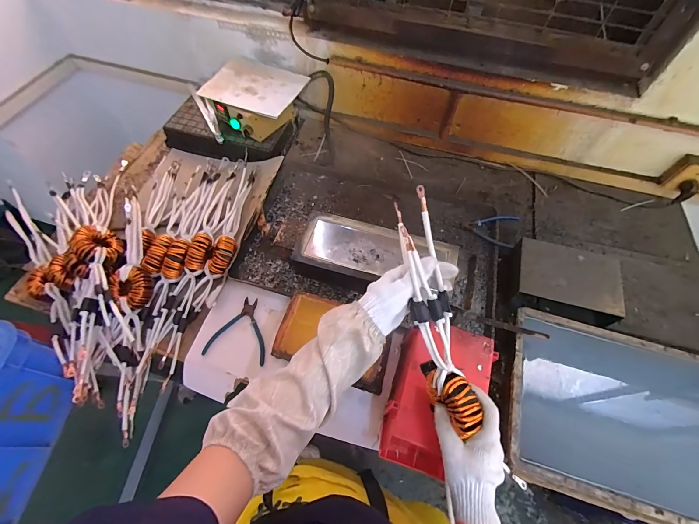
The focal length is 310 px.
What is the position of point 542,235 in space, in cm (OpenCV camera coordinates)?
(51.1, -6.9, 83.5)

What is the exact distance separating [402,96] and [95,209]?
851mm

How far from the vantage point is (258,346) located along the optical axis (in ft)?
2.16

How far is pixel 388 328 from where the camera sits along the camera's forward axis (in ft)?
1.40

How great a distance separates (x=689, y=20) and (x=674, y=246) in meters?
0.51

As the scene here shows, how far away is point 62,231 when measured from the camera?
73.1cm

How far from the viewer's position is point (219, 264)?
0.70 m

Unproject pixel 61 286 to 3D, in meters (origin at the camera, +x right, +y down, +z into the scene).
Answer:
(-0.617, 0.052, 0.676)

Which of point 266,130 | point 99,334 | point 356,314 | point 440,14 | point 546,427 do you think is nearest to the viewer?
point 356,314

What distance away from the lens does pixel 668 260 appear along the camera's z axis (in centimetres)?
78.9

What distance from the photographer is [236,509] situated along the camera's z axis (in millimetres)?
299

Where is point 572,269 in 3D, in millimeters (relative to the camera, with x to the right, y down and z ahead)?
(482, 16, 682)

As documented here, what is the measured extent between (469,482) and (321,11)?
97.9 cm

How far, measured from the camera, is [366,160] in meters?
0.94

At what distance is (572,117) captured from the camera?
31.75 inches

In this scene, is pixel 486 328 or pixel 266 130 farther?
pixel 266 130

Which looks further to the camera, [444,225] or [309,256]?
[444,225]

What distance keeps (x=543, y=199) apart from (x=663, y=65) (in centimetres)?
35.0

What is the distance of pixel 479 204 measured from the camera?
0.83m

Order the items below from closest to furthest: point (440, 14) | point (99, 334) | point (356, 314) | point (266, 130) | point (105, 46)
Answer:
1. point (356, 314)
2. point (99, 334)
3. point (440, 14)
4. point (266, 130)
5. point (105, 46)

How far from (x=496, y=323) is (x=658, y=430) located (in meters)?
0.30

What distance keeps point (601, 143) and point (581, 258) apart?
1.228 ft

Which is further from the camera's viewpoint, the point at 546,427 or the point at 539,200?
the point at 539,200
